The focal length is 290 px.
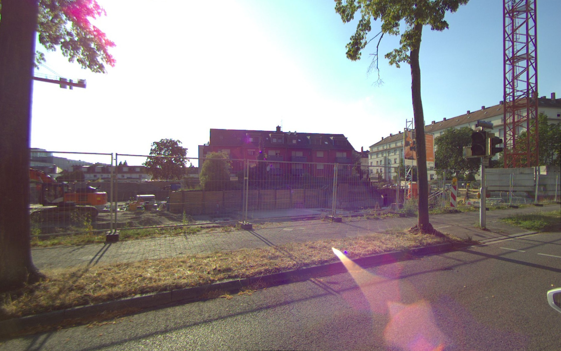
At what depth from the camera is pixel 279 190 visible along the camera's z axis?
49.0 m

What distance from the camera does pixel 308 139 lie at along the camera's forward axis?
225 feet

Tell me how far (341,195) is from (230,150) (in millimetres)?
25491

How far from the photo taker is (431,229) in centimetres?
771

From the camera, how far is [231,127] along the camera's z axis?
68064 mm

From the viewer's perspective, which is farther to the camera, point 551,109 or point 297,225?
point 551,109

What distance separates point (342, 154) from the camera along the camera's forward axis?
6852 centimetres

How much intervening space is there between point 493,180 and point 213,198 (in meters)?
34.5

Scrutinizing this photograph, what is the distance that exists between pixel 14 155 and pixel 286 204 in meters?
46.6

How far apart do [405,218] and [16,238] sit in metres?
26.5

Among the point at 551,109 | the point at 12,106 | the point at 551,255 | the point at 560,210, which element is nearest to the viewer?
the point at 12,106

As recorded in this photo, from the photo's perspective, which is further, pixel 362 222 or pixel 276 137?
pixel 276 137

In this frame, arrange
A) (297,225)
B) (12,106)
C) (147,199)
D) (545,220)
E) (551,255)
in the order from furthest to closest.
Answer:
(147,199) → (545,220) → (297,225) → (551,255) → (12,106)

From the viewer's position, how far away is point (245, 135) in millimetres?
64002

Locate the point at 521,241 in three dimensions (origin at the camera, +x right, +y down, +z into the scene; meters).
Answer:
(6.27, 1.61, 7.56)

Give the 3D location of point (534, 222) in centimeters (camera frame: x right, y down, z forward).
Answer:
(886, 151, 1012)

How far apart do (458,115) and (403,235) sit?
86.6 meters

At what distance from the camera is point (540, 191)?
81.4ft

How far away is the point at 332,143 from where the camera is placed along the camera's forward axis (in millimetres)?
69480

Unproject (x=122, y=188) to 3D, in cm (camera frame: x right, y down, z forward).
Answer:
(-4010, 255, 7215)

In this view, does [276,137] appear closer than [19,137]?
No

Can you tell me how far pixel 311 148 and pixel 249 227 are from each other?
60.0m

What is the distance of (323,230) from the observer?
26.4 feet
